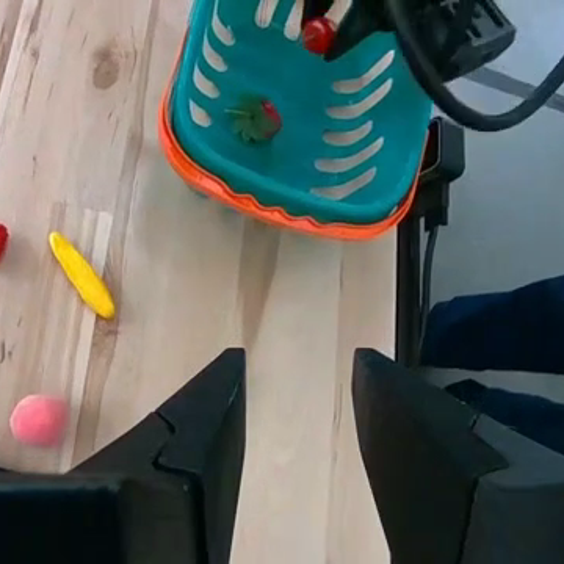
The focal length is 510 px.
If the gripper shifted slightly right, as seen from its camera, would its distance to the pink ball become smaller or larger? Larger
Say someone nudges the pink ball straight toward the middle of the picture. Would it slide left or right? Right
